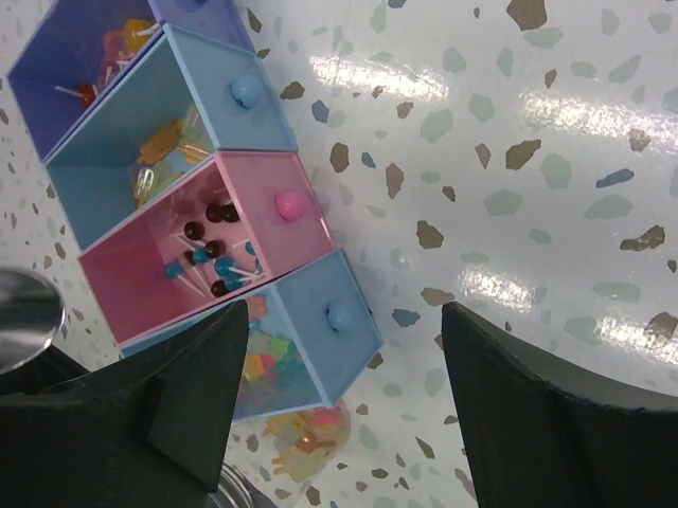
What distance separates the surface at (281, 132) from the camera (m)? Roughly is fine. around 0.28 metres
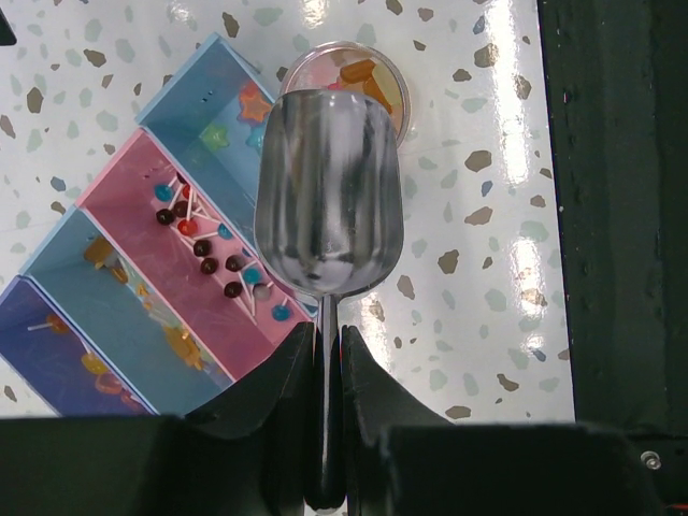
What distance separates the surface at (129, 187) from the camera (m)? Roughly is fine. around 0.31 metres
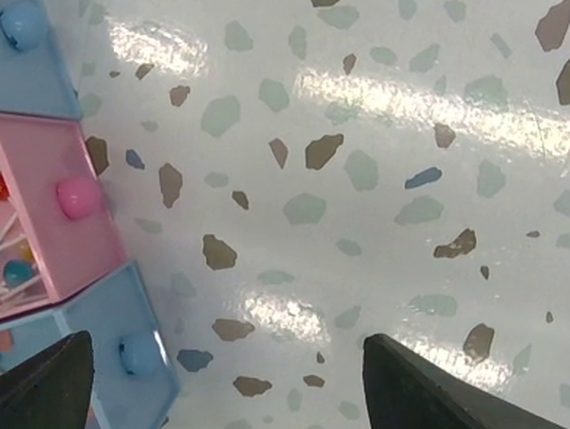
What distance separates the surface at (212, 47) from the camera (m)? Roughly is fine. around 0.27 metres
